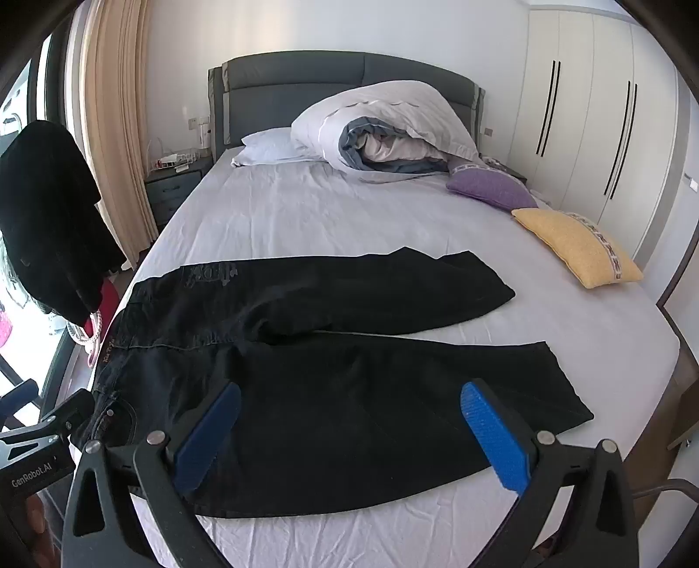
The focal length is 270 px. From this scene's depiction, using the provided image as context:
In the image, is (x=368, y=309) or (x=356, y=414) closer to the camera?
(x=356, y=414)

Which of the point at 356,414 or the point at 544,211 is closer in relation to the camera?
the point at 356,414

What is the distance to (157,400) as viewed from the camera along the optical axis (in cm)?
27.2

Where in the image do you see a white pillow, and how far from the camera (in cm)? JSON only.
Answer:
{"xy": [271, 147], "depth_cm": 123.7}

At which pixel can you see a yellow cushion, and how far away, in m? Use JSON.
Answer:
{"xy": [577, 247], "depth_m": 0.565}

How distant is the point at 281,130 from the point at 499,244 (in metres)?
1.418

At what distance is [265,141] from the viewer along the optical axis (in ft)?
4.151

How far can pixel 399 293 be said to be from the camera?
46.7cm

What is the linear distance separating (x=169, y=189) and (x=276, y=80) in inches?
41.29

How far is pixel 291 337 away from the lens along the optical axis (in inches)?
15.18

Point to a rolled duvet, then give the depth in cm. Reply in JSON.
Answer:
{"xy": [385, 131], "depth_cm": 86.2}

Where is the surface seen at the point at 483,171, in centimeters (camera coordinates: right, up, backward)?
(53.3, 51.8, -88.0)

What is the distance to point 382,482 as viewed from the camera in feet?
0.811

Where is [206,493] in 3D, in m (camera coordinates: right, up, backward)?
(-0.161, -0.217, -0.209)

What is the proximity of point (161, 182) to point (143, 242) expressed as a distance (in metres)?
0.434

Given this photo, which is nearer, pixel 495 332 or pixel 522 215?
pixel 495 332

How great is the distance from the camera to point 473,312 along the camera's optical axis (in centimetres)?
45.5

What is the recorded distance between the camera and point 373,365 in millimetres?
362

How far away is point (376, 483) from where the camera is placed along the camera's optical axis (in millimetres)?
246

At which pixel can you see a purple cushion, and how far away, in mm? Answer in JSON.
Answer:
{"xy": [489, 186], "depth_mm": 852}

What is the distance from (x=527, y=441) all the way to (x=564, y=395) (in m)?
0.406
